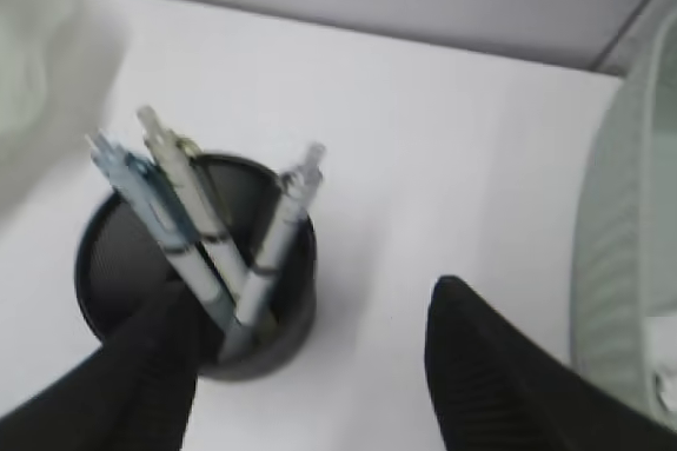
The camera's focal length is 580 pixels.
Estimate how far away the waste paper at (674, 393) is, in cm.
27.0
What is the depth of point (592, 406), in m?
0.074
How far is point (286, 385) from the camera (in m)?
0.270
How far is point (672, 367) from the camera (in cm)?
27.2
